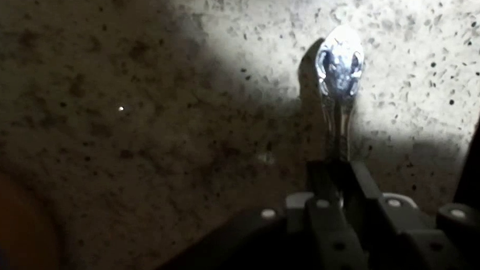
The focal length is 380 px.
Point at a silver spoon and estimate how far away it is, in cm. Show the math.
Position in the image: (340, 68)
Edge pixels: (327, 138), (344, 25)
Span in pixels = √((344 - 327)² + (138 - 25)²) = 114 px
Physical span ≈ 5.1 cm
Depth = focal length · physical span / span in pixels = 380 · 5.1 / 114 = 17.0 cm
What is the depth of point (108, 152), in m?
0.181
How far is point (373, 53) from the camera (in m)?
0.177
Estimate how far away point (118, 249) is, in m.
0.198
